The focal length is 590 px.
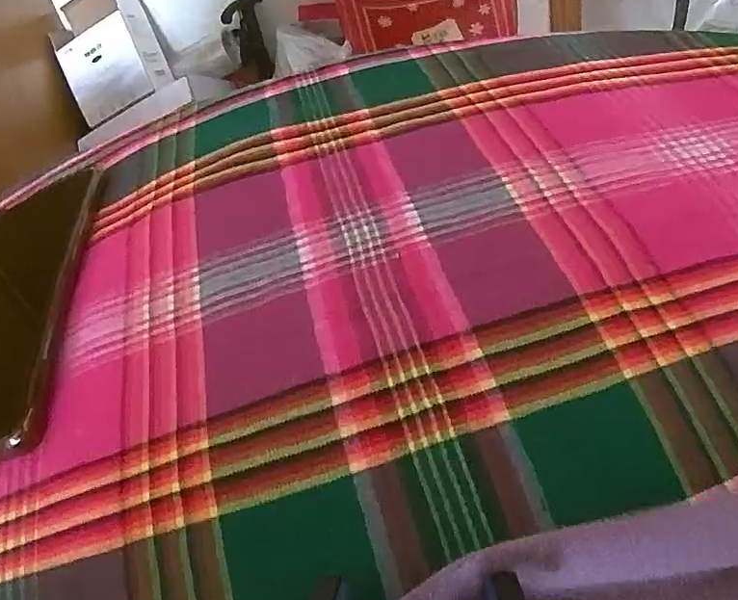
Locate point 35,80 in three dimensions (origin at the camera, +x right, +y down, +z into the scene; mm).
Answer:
(-600, -432, 903)

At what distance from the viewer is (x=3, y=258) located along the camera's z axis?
243 mm

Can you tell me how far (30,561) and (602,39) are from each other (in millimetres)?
344

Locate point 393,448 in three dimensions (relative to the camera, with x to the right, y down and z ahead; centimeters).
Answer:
(0.6, 3.8, 14.6)

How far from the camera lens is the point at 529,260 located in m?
0.181

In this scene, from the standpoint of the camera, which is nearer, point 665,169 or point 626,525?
point 626,525

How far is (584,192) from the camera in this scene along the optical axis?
199 mm

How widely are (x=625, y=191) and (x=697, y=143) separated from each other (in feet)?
0.170

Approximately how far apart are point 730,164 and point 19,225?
31.9cm

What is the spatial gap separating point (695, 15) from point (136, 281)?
1.701 meters

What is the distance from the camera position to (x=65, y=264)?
0.734 ft

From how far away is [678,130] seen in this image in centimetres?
21.9

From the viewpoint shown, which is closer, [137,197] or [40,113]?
[137,197]

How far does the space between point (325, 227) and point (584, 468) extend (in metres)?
0.122

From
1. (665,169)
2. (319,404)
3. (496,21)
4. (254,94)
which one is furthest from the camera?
(496,21)

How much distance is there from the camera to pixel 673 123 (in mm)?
223

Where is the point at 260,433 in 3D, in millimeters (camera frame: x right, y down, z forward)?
(-30, 36, 157)

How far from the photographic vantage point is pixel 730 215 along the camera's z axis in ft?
0.597

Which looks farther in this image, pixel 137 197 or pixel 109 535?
pixel 137 197

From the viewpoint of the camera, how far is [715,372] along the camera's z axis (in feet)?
0.468

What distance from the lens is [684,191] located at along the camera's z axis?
19.3 cm

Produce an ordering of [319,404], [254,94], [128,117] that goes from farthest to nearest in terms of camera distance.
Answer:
[128,117] > [254,94] > [319,404]

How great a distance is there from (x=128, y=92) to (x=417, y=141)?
3.115ft
